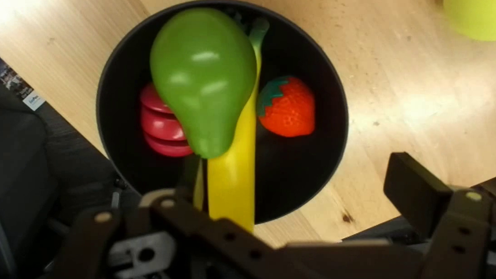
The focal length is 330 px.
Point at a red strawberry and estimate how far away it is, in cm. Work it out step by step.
Position in the image: (291, 105)
Endpoints: (286, 76), (286, 137)
Span in the image = 137 - 76 = 61 px
True span ≈ 4.5 cm
Depth = focal length * true span / span in the image = 330 * 4.5 / 61 = 24.3 cm
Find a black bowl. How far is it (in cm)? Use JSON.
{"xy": [302, 174], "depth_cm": 27.3}
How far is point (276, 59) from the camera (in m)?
0.258
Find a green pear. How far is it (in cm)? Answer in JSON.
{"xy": [204, 74], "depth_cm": 18.7}
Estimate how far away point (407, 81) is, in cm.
27.4
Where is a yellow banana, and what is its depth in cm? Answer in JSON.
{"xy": [232, 183], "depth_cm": 25.1}
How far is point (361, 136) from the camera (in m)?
0.304
